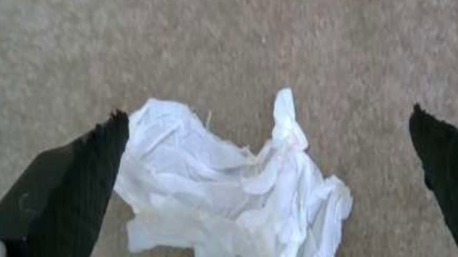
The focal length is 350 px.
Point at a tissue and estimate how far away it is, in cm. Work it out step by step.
Pixel: (243, 218)
Edges: (127, 231), (348, 215)
Size in the image = sqrt((348 - 127)^2 + (231 - 215)^2) = 222 px
Real size: about 10.2 cm
Distance = focal length * real size / size in the image = 350 * 10.2 / 222 = 16.1 cm
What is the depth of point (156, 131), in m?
0.17
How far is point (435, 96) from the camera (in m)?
0.19
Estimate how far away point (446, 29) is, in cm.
20.5
